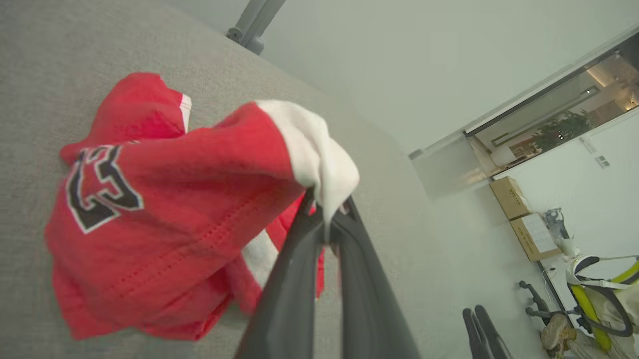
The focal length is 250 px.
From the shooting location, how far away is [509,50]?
770 mm

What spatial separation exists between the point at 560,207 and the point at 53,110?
438.4 centimetres

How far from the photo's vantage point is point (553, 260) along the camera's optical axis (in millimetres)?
2916

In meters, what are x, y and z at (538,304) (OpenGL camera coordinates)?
(1.995, -1.200, -2.108)

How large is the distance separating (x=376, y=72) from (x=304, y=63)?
23.9cm

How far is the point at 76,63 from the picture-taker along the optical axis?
18.7 cm

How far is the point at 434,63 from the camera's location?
0.791m

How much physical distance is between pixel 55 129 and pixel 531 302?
3.408 metres

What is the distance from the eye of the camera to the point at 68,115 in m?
0.168

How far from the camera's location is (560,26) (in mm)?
687

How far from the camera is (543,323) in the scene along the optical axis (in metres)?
2.132

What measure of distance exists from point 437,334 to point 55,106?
1.642 ft

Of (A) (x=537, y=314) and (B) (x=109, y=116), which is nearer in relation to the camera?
(B) (x=109, y=116)

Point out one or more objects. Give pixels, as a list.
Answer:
- garment [164, 214]

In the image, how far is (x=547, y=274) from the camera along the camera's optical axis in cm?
292.5

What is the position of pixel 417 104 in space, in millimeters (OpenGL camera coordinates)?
(385, 266, -950)

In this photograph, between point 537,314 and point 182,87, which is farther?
point 537,314

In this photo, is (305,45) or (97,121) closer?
(97,121)
